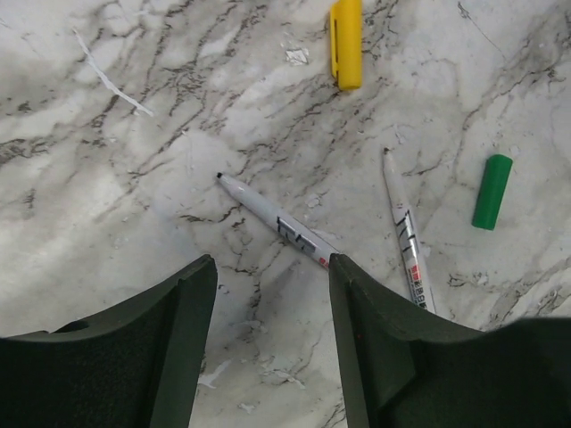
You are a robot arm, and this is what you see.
If you widened the canvas to add room next to the green cap at [492, 191] on the side away from the yellow cap at [346, 40], which edge would you extend, left or right? -> right
Which is safer from a crop that removes the top part of the photo, the green cap at [492, 191] or the yellow cap at [346, 40]? -> the green cap
